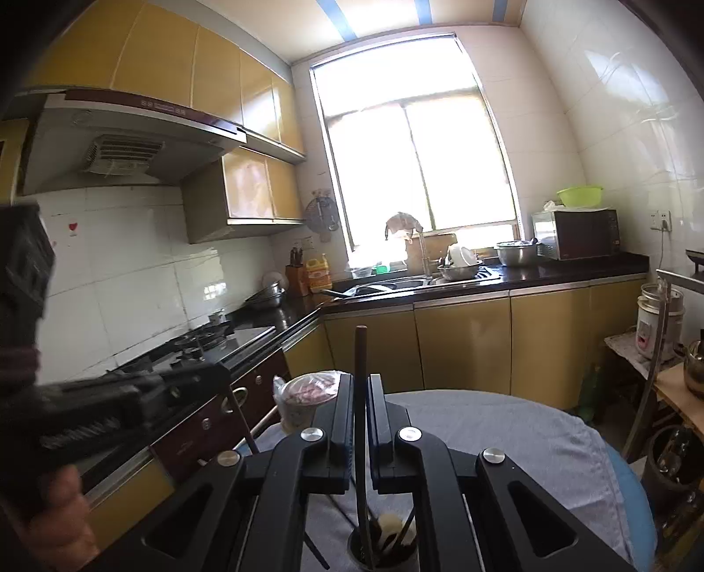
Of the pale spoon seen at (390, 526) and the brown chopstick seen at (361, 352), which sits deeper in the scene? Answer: pale spoon
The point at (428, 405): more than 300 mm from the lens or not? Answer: yes
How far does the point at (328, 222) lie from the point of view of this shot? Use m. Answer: 1.716
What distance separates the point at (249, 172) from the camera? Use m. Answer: 1.199
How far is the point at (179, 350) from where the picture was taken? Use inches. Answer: 33.4
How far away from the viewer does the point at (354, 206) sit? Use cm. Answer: 172.4
